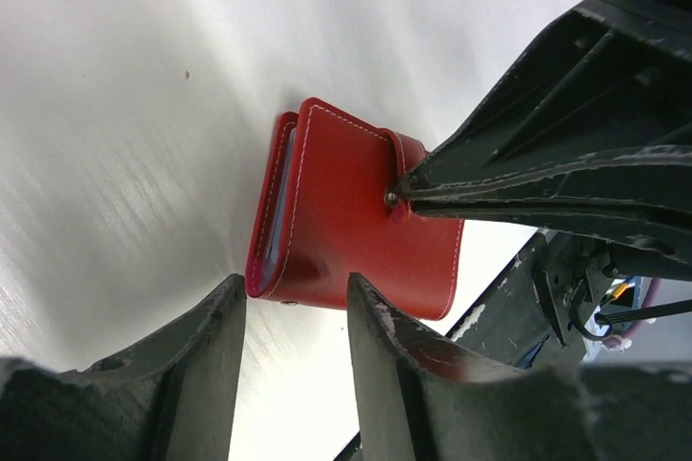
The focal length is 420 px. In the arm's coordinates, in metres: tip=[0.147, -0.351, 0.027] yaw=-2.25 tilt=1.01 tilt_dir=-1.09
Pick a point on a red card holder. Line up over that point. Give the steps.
Red card holder: pixel (329, 234)
Spot straight below the gripper: (292, 283)
Gap right in the picture ≈ 0.015 m
Gap up in the picture ≈ 0.018 m
Picture right, in the arm's axes = (cos(yaw), sin(yaw)) = (cos(-2.25), sin(-2.25)) = (-0.628, -0.778)
Picture up, in the arm's axes = (-sin(yaw), cos(yaw)) = (0.778, -0.628)
Move = gap right × picture right + gap up × picture up = 0.015 × (-0.628, -0.778) + 0.018 × (0.778, -0.628) = (0.005, -0.023) m
Goal = tip + move = (0.147, -0.351) + (0.005, -0.023) = (0.152, -0.374) m
Distance to move = √(0.005² + (-0.023)²) = 0.024 m
Lined up before the move (within 0.02 m)? 0.024 ≥ 0.02, so no
